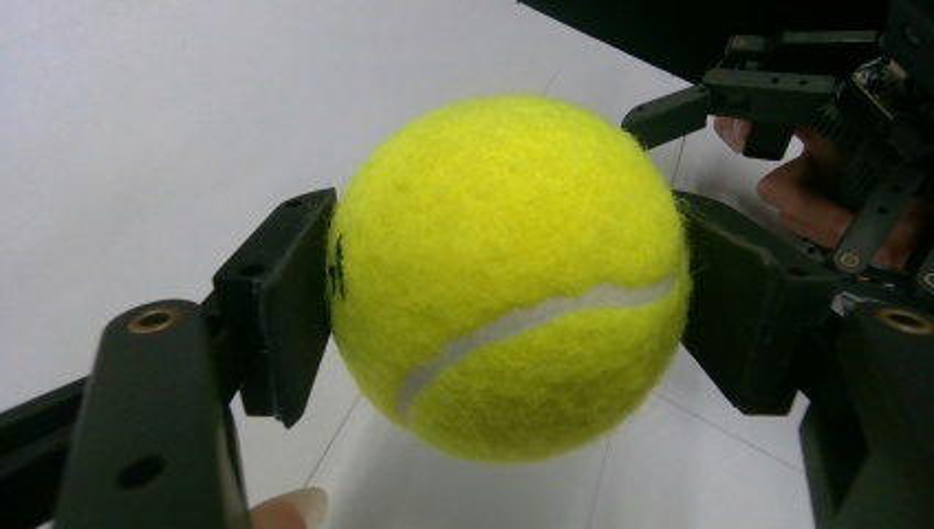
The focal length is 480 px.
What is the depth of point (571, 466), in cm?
17.6
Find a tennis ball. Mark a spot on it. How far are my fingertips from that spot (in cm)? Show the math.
Where the fingertips would meet: at (487, 243), depth ~ 10.8 cm
Tennis ball: at (509, 283), depth ~ 5.8 cm
Ahead = object depth - fingertip depth = 5.8 - 10.8 = -5.0 cm
Right of the fingertips ~ 0.0 cm
Down from the fingertips ~ 0.7 cm
Distance = sqrt(ahead**2 + right**2 + down**2) = sqrt((-5.0)**2 + 0.0**2 + 0.7**2) = 5.0 cm
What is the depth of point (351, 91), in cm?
25.6
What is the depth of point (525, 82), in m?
0.30
